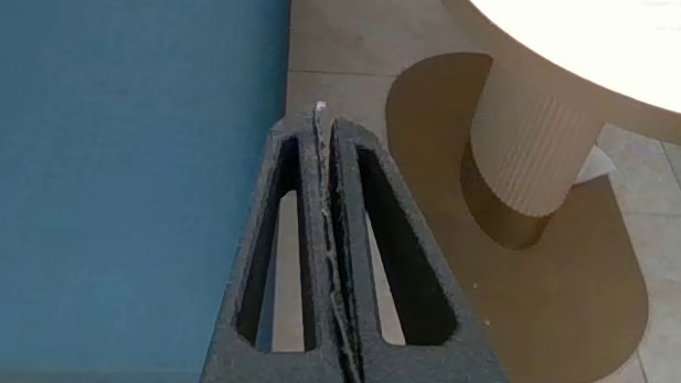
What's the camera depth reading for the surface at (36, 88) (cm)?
71.1

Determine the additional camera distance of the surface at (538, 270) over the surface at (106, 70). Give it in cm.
47.4

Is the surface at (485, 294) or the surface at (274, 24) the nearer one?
surface at (274, 24)

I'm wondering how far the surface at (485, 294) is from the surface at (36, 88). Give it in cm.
75.6

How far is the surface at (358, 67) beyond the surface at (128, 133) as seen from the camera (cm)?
85.0

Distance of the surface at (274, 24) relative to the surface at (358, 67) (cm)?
71.1

